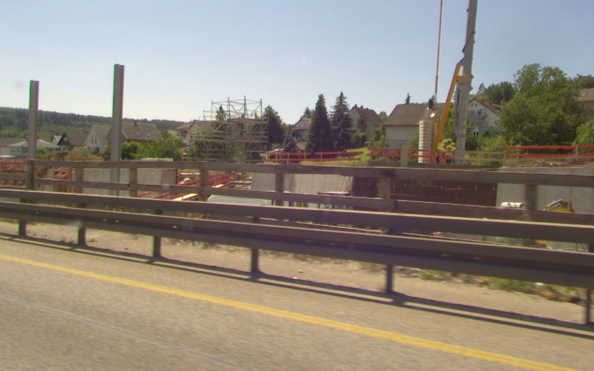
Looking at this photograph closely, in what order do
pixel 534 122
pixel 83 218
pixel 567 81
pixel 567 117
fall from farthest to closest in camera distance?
pixel 567 81 > pixel 567 117 > pixel 534 122 > pixel 83 218

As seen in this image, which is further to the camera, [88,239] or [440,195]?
[440,195]

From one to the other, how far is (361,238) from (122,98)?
11.0 m

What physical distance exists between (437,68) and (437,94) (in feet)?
7.36

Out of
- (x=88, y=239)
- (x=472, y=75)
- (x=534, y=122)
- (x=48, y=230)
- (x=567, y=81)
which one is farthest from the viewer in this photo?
(x=567, y=81)

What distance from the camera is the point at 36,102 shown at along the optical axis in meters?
18.1

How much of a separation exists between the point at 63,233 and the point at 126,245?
201 cm

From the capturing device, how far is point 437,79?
41164 mm

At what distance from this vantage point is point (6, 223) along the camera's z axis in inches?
449

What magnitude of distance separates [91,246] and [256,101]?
42.7 metres

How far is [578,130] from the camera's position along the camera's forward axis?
55403mm

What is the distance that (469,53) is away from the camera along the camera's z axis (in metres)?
39.3

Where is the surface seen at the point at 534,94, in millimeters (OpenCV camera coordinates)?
(37516, -13899, 73012)

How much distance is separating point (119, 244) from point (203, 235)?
9.06 ft

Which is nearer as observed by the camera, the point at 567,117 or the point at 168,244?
the point at 168,244

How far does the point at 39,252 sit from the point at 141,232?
2003 mm

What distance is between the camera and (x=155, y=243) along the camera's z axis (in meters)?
7.67

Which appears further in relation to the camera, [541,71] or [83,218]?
[541,71]

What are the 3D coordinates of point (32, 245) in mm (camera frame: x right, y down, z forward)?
(-4713, 1011, 8720)

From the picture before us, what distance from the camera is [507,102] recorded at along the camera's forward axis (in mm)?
60570

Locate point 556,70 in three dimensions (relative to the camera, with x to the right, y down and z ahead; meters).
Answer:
(42.19, -17.95, 74.91)

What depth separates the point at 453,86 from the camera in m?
40.2

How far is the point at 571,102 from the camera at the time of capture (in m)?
66.0
